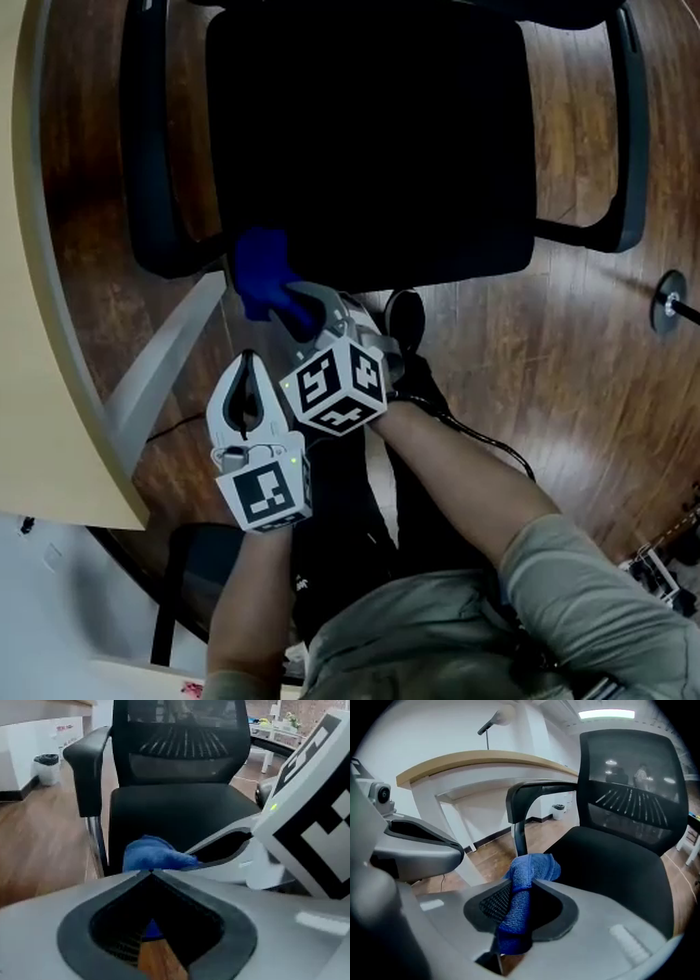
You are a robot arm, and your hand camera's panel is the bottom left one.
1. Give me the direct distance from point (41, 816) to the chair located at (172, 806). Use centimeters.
110.5
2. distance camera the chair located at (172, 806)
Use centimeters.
47.6
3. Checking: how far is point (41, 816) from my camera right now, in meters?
0.979
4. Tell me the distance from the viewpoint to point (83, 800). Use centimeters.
16.0
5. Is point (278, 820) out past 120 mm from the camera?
no
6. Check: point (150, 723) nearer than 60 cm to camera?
yes
